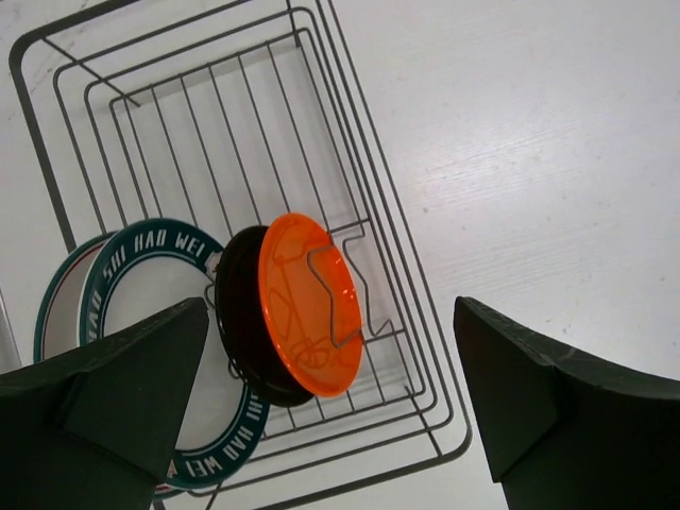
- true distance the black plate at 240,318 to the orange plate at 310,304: 0.057 metres
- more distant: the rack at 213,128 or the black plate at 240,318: The rack
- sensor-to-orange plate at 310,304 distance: 0.325 metres
